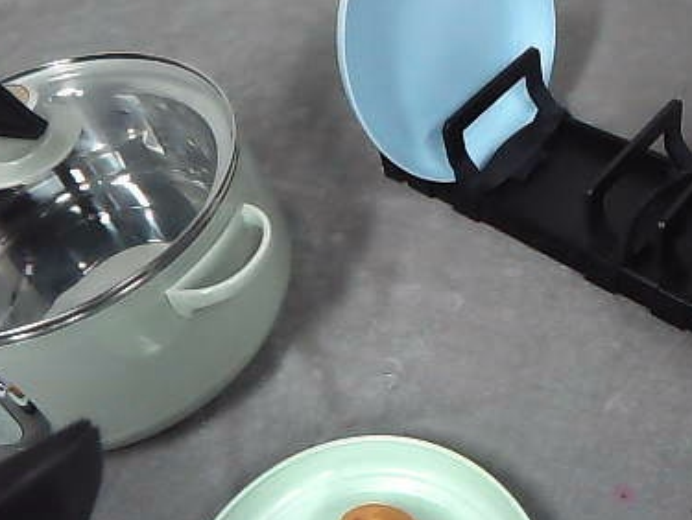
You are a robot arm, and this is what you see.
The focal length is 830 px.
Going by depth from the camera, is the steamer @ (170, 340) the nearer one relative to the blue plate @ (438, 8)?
yep

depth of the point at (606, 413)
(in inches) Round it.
roughly 19 inches

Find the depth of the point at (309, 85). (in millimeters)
roughly 753 millimeters

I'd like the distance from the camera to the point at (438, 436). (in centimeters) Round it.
roughly 50 centimeters

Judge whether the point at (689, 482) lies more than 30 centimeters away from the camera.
yep

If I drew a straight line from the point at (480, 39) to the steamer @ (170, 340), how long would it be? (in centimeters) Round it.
roughly 32 centimeters

